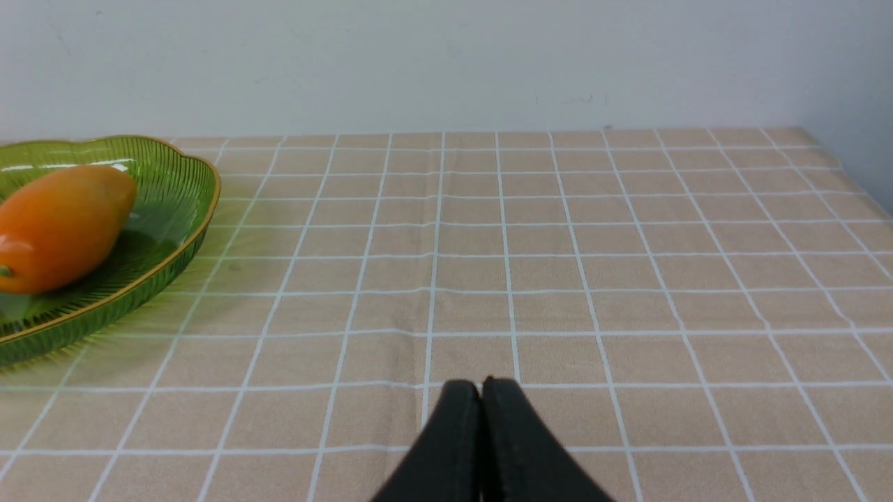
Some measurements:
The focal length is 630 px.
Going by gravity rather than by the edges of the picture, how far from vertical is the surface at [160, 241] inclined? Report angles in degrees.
85
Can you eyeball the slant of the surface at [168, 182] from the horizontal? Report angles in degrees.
53
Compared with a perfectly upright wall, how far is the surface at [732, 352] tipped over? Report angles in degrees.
90
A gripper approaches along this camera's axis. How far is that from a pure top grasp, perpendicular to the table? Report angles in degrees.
55
